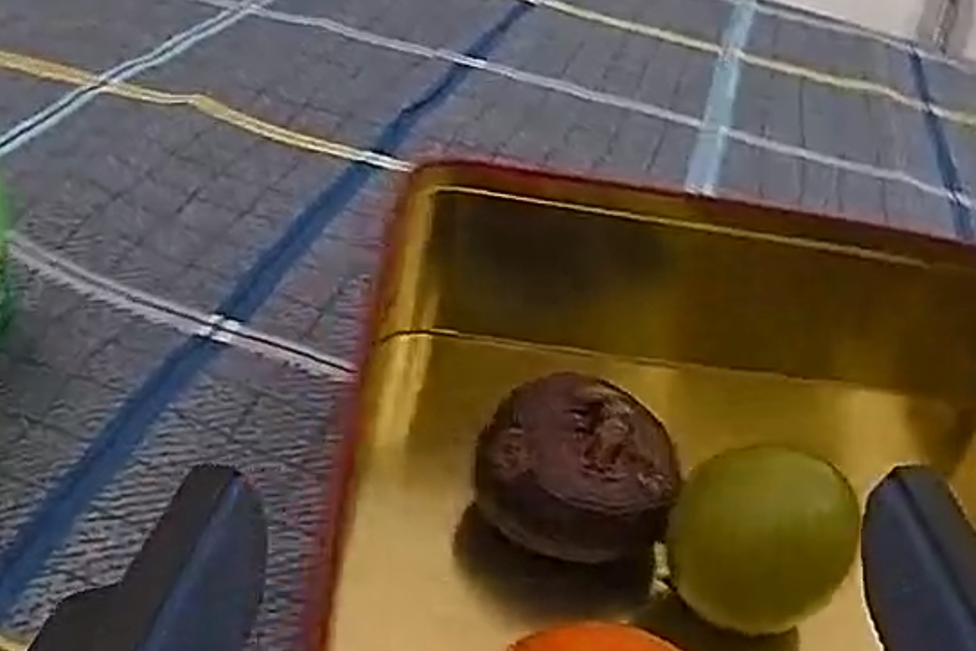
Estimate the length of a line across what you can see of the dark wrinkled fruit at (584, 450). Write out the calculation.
Real size ≈ 3.5 cm
Edges: (541, 555), (612, 386)
Size in the image = √((612 - 541)² + (555 - 386)²) = 183 px
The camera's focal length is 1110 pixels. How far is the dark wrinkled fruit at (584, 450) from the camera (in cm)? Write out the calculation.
Depth = focal length · real size / size in the image = 1110 · 3.5 / 183 = 21.2 cm
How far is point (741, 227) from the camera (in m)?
0.258
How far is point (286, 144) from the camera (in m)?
0.351
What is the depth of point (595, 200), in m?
0.251
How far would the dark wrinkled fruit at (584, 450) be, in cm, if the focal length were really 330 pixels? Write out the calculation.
Depth = focal length · real size / size in the image = 330 · 3.5 / 183 = 6.3 cm
